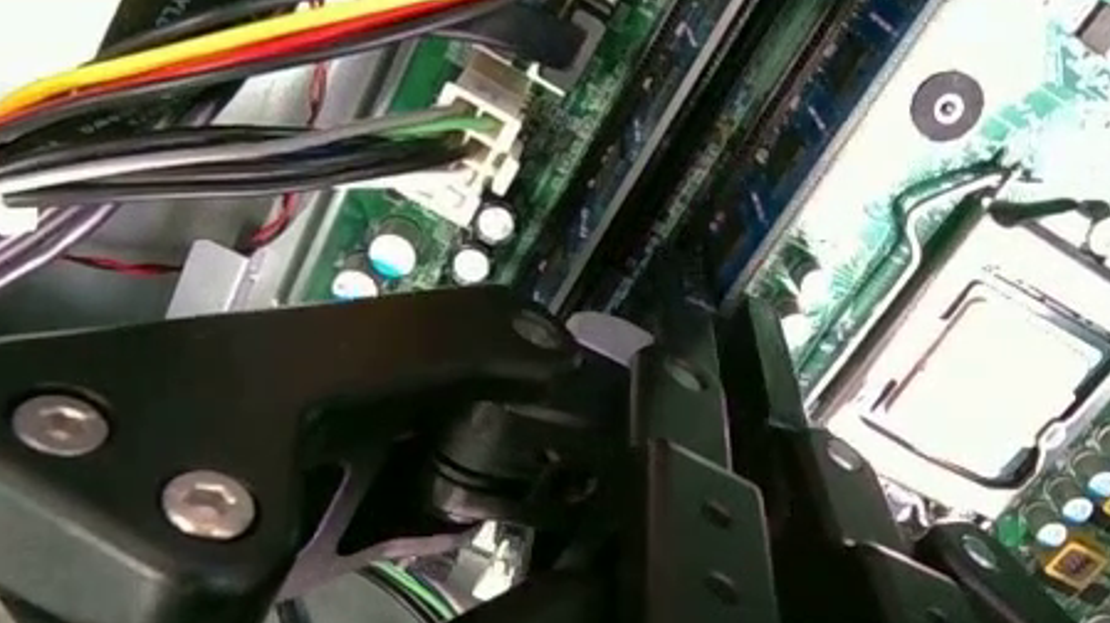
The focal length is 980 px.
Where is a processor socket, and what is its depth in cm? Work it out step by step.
Position in the image: (985, 367)
Opposite edges: (901, 485), (1078, 250)
Apparent size = √((1078 − 901)² + (485 − 250)²) = 294 px
Physical size ≈ 5.5 cm
Depth = focal length × physical size / apparent size = 980 × 5.5 / 294 = 18.3 cm
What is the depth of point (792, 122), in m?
0.149
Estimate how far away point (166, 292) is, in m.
0.190
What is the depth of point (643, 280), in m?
0.165
